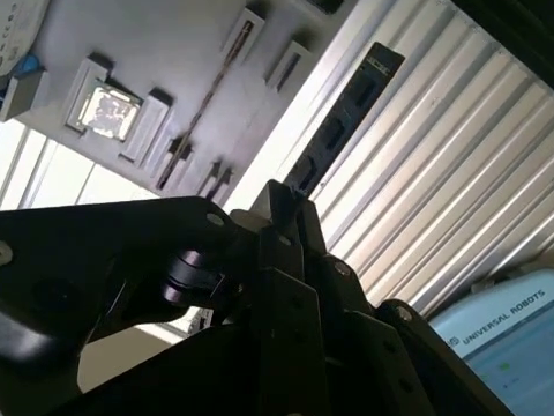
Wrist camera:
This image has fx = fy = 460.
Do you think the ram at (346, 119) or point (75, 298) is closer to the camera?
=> point (75, 298)
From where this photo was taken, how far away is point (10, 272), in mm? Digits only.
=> 69
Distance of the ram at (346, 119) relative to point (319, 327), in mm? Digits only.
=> 79
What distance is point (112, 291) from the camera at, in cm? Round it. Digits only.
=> 9
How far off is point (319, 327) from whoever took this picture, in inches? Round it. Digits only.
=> 3
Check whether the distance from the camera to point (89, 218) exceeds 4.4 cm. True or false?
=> True
